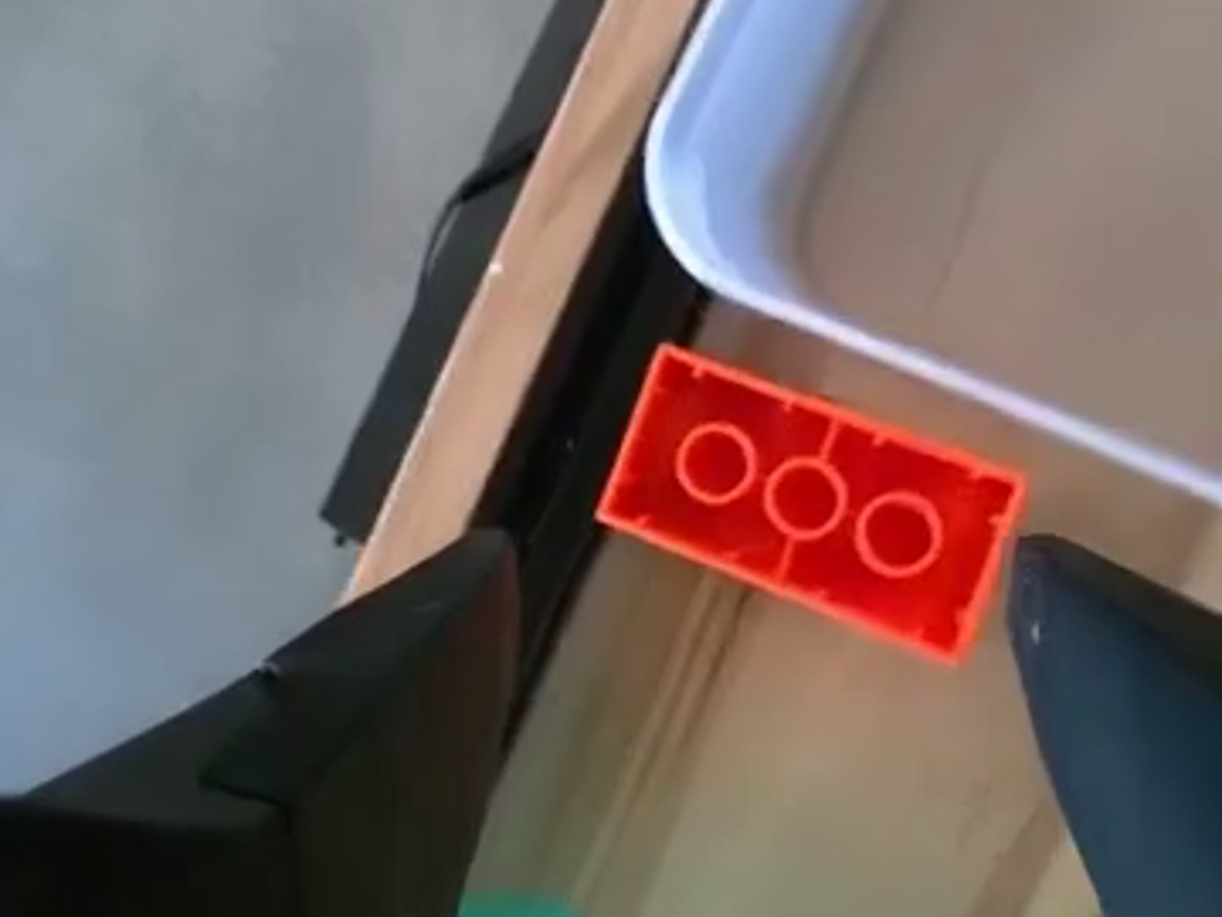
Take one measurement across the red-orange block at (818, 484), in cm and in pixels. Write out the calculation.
Physical size ~ 3.0 cm
Endpoints: (779, 591), (845, 413)
Apparent size = sqrt((845 - 779)**2 + (591 - 413)**2) = 190 px
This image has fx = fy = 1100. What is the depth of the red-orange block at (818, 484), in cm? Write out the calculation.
Distance = focal length * physical size / apparent size = 1100 * 3.0 / 190 = 17.4 cm
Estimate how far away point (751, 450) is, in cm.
18.0
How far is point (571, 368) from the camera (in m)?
0.193
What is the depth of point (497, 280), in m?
0.203
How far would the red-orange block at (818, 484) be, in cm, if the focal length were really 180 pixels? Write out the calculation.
Distance = focal length * physical size / apparent size = 180 * 3.0 / 190 = 2.8 cm
